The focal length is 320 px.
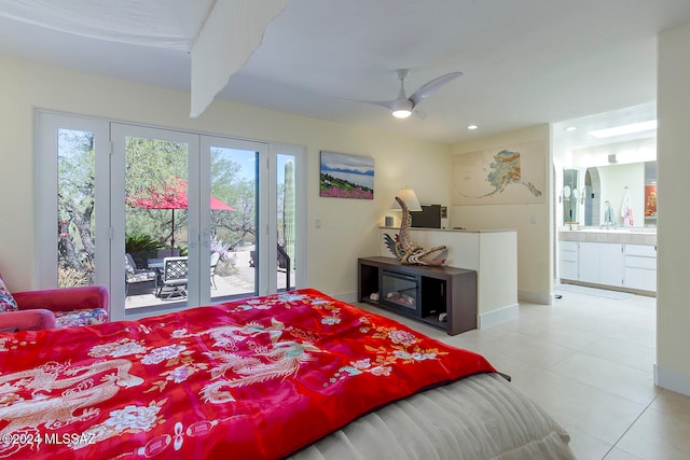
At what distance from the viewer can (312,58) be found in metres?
2.69

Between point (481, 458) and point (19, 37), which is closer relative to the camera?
point (481, 458)

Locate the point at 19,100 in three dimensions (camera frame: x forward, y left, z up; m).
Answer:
(2.75, 2.76, 1.10)

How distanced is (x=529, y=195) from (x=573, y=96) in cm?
158

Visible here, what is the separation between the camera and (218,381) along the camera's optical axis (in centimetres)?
112

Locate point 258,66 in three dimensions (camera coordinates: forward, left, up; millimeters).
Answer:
(2842, 760, 1434)

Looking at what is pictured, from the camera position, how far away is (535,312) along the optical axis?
4.20 metres

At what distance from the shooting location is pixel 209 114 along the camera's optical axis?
11.8ft

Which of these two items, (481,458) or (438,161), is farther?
(438,161)

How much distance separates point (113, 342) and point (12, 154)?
2411mm

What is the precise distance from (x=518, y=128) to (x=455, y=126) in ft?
3.23

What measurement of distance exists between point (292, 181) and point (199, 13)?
2.76 metres

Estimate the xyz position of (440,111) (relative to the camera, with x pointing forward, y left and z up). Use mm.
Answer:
(3967, -1166, 1449)

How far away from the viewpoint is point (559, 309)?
170 inches

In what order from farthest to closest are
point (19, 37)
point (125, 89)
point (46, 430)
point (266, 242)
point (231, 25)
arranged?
point (266, 242) → point (125, 89) → point (19, 37) → point (231, 25) → point (46, 430)

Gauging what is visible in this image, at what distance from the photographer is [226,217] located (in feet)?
12.3

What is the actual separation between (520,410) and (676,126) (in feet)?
8.10

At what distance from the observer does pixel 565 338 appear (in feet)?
10.8

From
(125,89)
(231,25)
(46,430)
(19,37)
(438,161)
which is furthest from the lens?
(438,161)

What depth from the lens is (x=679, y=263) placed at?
2299mm

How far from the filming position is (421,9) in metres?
2.06

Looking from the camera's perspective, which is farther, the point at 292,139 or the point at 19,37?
the point at 292,139

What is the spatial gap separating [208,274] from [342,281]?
5.86ft
